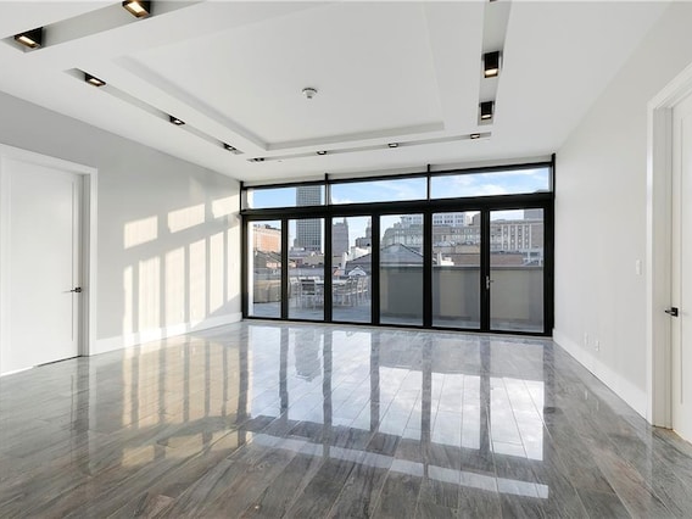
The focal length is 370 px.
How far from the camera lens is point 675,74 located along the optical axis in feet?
8.42

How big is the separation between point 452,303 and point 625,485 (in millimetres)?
4665

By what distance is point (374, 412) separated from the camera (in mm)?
2964

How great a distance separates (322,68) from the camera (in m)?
3.61

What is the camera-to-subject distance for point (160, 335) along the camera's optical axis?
5.99 meters

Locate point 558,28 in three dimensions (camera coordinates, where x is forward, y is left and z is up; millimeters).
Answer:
(2884, -1632, 1773)

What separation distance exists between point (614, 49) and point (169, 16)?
3531 millimetres

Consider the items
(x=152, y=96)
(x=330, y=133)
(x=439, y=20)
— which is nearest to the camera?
(x=439, y=20)

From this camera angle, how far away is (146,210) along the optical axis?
5.76 metres

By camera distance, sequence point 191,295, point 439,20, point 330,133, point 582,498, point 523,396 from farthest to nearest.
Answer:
point 191,295 > point 330,133 > point 523,396 > point 439,20 > point 582,498

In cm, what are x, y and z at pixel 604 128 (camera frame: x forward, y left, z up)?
(387, -266, 135)

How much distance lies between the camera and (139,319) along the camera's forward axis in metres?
5.64

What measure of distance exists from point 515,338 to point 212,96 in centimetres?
554

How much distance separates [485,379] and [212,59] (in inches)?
161

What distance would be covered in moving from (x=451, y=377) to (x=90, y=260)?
474cm

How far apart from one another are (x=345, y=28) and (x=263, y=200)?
535 centimetres

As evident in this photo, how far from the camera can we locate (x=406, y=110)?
15.1 ft

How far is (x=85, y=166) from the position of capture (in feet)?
16.0

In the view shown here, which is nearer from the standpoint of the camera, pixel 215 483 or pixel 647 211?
pixel 215 483

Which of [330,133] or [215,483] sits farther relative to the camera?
[330,133]

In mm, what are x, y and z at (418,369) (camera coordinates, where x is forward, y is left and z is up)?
(4166, -806, -1226)

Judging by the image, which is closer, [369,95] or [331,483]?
[331,483]

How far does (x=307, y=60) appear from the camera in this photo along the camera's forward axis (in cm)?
347
